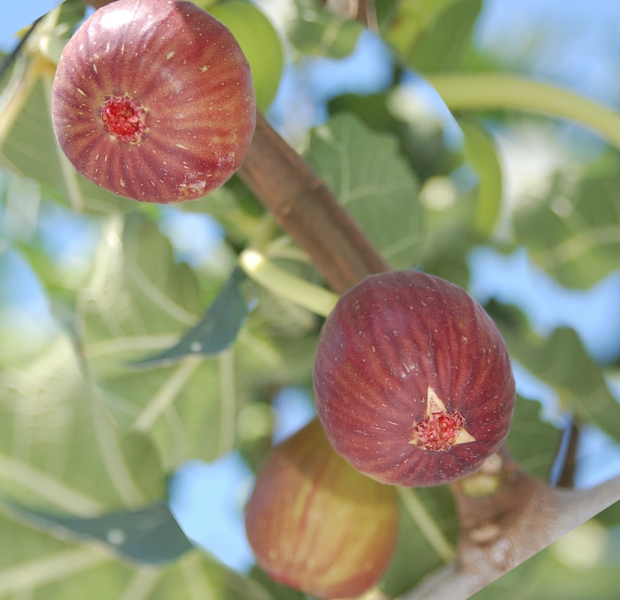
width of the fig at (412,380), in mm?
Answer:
Looks like 50 millimeters.
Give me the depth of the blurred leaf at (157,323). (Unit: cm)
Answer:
I'd say 41.0 centimeters.
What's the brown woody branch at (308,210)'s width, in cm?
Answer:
I'd put it at 1.6 centimeters.
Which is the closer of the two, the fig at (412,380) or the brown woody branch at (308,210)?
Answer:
The fig is closer.
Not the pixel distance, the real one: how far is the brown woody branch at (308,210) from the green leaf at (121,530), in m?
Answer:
My estimate is 0.105 meters.
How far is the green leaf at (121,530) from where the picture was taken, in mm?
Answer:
Depth: 346 millimeters.
